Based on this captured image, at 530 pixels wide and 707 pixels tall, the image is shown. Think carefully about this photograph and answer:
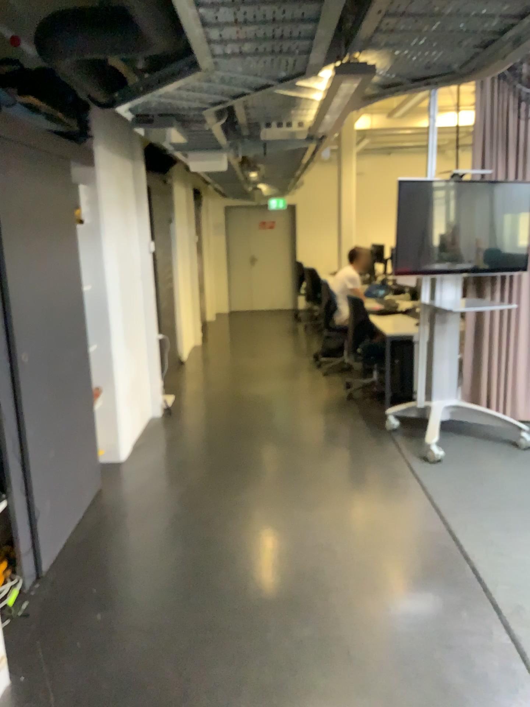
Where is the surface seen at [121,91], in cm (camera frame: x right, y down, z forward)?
(-60, -107, 248)

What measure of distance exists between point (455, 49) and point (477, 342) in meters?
3.03

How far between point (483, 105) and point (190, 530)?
3.60 metres

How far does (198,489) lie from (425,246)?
2221 mm

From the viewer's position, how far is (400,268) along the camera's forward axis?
4.08 metres

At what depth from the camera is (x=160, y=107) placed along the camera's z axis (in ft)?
8.25

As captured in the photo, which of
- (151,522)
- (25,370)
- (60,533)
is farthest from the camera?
(151,522)

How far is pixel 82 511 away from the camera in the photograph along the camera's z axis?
334cm

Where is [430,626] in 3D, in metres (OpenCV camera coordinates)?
(0.67, 1.12, 2.37)

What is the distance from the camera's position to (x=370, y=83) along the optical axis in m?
2.35

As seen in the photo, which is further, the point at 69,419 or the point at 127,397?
the point at 127,397

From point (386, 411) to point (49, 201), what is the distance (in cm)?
300

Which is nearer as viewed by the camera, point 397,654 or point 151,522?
point 397,654

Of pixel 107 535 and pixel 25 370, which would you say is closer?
pixel 25 370

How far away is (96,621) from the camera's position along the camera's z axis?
246 cm

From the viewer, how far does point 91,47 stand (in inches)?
79.3

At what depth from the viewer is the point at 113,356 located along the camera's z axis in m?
4.04

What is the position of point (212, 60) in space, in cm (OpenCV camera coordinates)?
(-17, -92, 192)

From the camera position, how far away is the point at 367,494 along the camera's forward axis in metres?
3.53

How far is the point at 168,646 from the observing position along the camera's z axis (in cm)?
231

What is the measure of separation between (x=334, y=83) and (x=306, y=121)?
0.75m

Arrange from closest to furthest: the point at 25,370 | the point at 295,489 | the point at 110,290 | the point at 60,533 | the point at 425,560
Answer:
the point at 25,370, the point at 425,560, the point at 60,533, the point at 295,489, the point at 110,290

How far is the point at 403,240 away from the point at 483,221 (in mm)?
648
